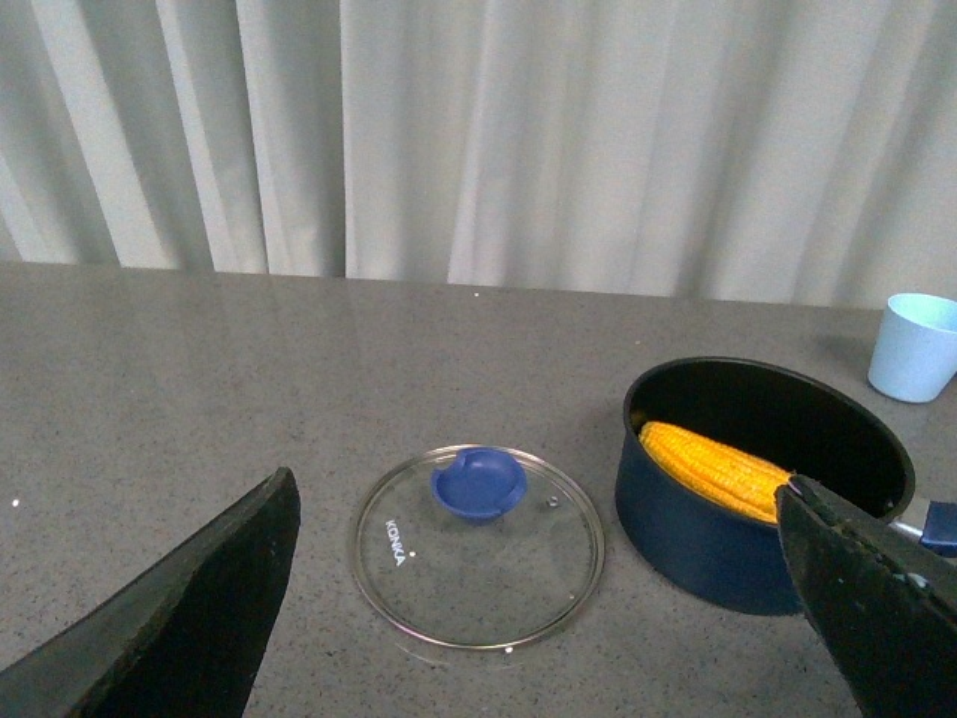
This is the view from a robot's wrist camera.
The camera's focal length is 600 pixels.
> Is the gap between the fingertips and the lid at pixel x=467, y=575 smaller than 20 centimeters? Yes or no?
no
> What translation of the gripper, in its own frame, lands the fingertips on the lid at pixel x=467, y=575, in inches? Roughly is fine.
left: 1 inch / down: 9 inches / forward: 7 inches
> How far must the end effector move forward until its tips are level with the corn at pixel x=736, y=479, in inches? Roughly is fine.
7 inches
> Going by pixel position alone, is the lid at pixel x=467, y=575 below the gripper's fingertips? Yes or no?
yes
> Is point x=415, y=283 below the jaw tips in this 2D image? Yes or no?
no
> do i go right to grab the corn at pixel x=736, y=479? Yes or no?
yes
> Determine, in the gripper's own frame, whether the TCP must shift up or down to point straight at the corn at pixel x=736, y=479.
down
